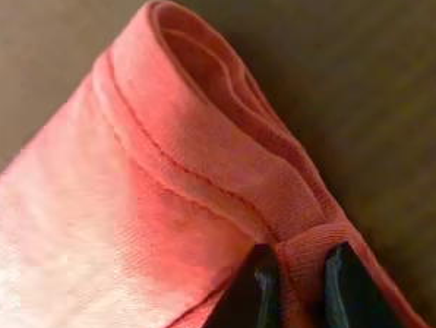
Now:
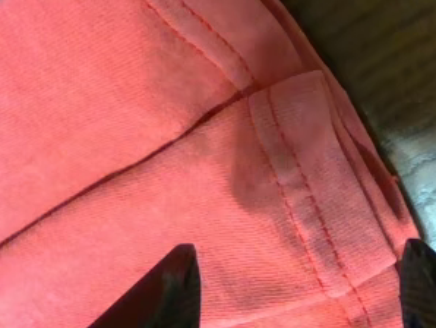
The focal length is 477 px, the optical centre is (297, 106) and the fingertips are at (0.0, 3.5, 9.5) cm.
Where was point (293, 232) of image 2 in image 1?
out of view
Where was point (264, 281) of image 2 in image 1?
out of view
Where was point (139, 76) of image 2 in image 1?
[144, 241]
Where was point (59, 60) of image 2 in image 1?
[63, 229]
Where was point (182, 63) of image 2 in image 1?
[186, 222]
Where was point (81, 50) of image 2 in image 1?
[83, 216]
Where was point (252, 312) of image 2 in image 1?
out of view
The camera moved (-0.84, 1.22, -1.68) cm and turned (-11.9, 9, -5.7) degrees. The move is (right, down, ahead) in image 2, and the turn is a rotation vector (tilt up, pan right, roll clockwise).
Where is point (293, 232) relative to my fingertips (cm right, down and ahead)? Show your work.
Same point in image 1: out of view, so can't triangulate
Depth by eye ≈ 12.3 cm
Right of the camera = (x - centre x) · depth / focal length = (293 - 297) · 12.3 / 477 = -0.1 cm
Down from the camera = (y - centre y) · depth / focal length = (232 - 106) · 12.3 / 477 = 3.2 cm
Offset = (right, down, depth) - fingertips = (-0.1, 3.2, 12.3) - (0.0, 3.5, 9.5) = (-0.1, -0.3, 2.8) cm
Between the fingers? no
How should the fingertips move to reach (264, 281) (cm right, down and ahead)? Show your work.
Same point in image 1: out of view, so can't triangulate
Depth by eye ≈ 12.9 cm
Right of the camera = (x - centre x) · depth / focal length = (264 - 297) · 12.9 / 477 = -0.9 cm
Down from the camera = (y - centre y) · depth / focal length = (281 - 106) · 12.9 / 477 = 4.7 cm
Offset = (right, down, depth) - fingertips = (-0.9, 4.7, 12.9) - (0.0, 3.5, 9.5) = (-0.9, 1.2, 3.4) cm
Between the fingers? no
